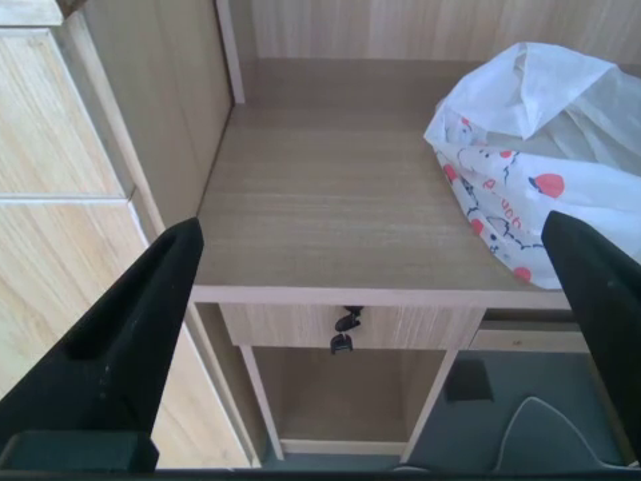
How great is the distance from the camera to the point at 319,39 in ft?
2.329

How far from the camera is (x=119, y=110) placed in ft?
1.043

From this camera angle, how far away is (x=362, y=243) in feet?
1.541

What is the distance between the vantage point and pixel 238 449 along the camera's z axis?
81.0 centimetres

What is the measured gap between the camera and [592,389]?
1061mm

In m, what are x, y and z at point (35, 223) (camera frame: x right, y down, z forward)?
(-0.244, -0.014, 0.379)

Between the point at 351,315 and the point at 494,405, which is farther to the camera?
the point at 494,405

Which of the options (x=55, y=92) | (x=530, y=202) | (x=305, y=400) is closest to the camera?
(x=55, y=92)

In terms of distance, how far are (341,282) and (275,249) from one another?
0.081 metres

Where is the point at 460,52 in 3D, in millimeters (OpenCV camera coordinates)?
(230, -307, 722)

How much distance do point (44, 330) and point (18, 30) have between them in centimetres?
36.7

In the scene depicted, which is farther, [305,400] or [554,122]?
[305,400]

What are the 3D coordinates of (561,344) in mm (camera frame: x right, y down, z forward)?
(297, 129, 527)

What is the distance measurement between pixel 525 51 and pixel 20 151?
0.544 m

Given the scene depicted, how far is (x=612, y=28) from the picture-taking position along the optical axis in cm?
69.3

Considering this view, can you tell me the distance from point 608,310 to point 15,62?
33.4cm

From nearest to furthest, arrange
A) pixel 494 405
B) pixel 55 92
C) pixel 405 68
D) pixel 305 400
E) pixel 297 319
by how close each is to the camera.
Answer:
1. pixel 55 92
2. pixel 297 319
3. pixel 405 68
4. pixel 305 400
5. pixel 494 405

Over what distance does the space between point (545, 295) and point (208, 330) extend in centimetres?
38.0

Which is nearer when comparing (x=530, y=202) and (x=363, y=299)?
(x=530, y=202)

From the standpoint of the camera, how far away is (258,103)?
64.6 centimetres

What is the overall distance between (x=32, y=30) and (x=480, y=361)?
1.114 meters

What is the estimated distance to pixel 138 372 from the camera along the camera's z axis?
90 millimetres

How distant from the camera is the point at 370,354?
3.302ft
